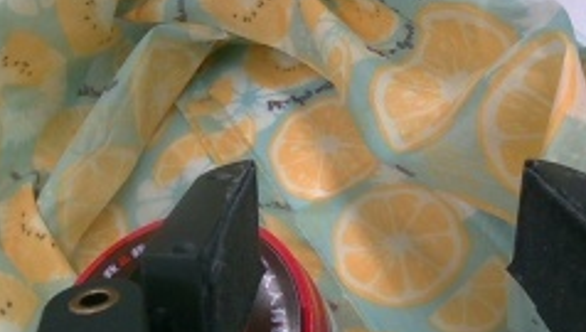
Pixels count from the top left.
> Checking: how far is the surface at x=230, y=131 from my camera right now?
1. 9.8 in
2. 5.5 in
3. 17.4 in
1.
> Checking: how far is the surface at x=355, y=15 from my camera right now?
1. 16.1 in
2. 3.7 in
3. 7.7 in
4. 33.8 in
3.
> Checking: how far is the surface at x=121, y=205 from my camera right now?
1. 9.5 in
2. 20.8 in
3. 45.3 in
1.
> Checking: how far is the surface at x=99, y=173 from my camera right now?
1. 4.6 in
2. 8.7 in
2.
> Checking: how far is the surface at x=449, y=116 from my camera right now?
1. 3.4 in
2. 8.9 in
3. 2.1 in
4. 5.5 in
4.
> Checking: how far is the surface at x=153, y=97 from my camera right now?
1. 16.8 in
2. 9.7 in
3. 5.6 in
2.
